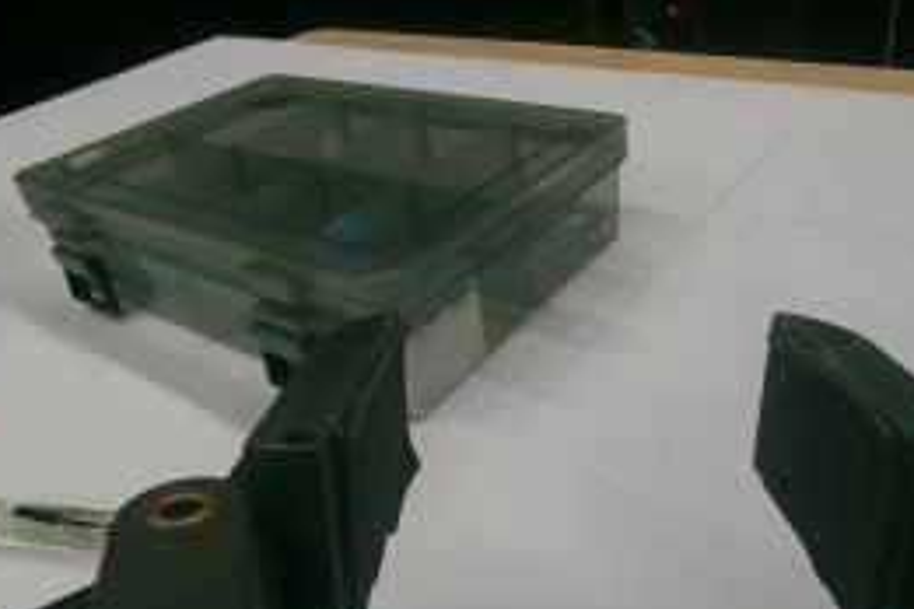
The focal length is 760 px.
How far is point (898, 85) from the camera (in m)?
0.435
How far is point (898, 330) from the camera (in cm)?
23.7
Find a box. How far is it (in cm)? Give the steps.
Position in the image: (306, 204)
Edge pixels: (29, 207), (575, 271)
Apparent size = √((575 − 29)² + (271 − 207)²) = 550 px
Real size ≈ 20.6 cm
Distance from the camera = focal length × real size / apparent size = 760 × 20.6 / 550 = 28.5 cm
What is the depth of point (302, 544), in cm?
7.3
